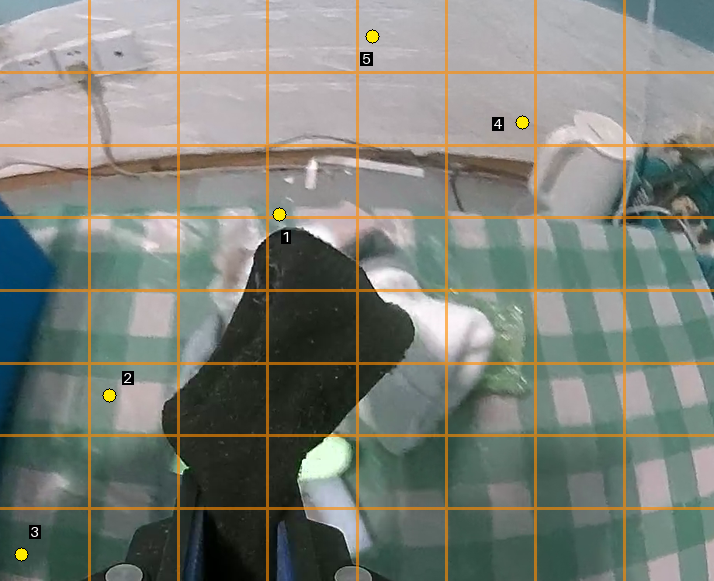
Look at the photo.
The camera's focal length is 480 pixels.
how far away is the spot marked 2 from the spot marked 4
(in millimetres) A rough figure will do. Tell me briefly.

About 883 mm.

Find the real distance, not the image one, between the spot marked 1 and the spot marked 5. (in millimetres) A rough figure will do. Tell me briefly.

~546 mm

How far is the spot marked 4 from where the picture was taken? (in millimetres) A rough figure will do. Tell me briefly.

Maybe 881 mm.

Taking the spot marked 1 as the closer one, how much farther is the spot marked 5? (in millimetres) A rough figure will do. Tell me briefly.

Roughly 382 mm farther from the camera.

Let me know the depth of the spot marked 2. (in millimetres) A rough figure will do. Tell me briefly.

About 278 mm from the camera.

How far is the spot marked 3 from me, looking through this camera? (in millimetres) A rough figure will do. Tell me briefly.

Its depth is about 202 mm.

